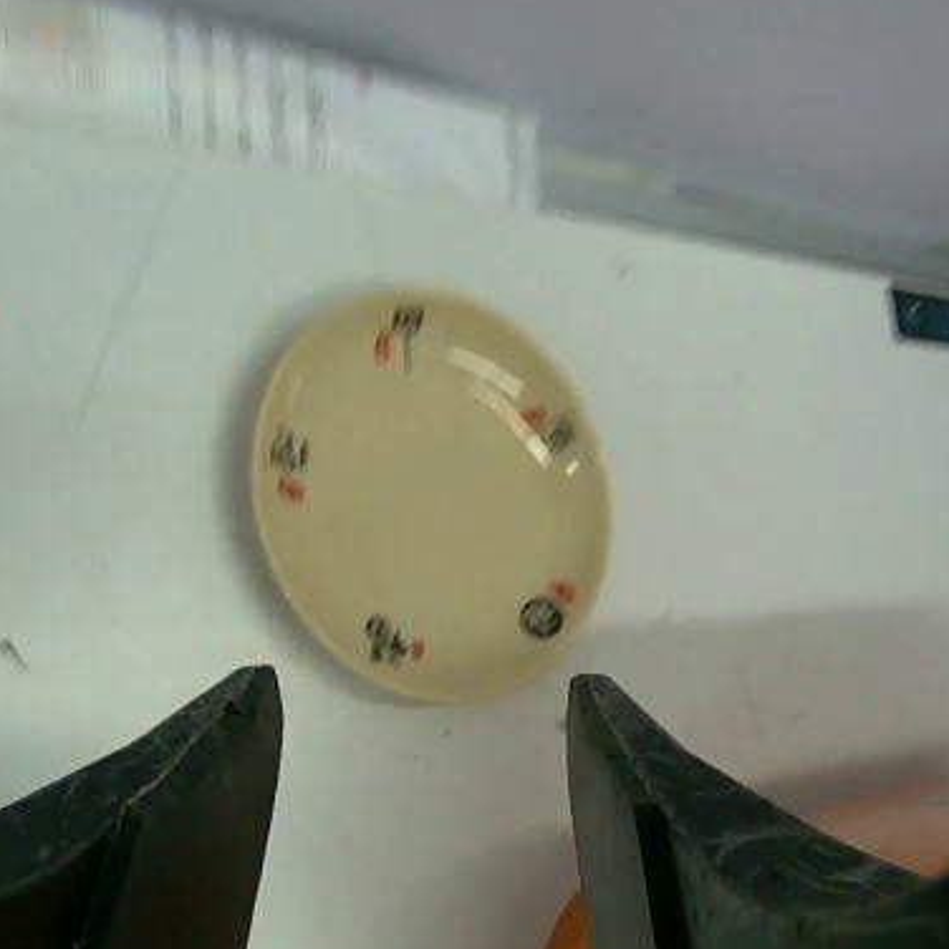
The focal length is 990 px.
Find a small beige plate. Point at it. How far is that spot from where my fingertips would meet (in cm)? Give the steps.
Where the fingertips would meet: pixel (419, 694), depth ≈ 14.9 cm
Small beige plate: pixel (427, 473), depth ≈ 36.9 cm
Ahead = object depth - fingertip depth = 36.9 - 14.9 = 22.0 cm
Right of the fingertips ≈ -0.5 cm
Down from the fingertips ≈ -5.7 cm
Straight-line distance = √(ahead² + right² + down²) = √(22.0² + (-0.5)² + (-5.7)²) = 22.7 cm
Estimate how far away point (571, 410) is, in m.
0.396
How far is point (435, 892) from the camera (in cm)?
35.2
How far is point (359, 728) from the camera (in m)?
0.344
